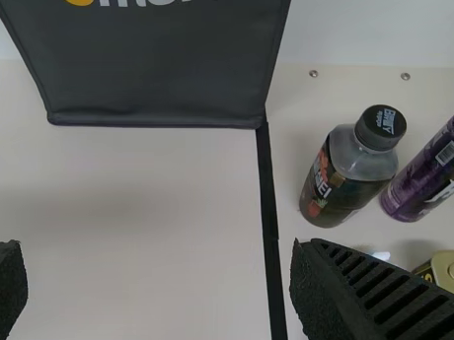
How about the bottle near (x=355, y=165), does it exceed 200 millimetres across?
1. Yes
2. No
2. No
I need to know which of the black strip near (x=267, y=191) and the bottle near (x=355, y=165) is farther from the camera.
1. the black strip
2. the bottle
1. the black strip
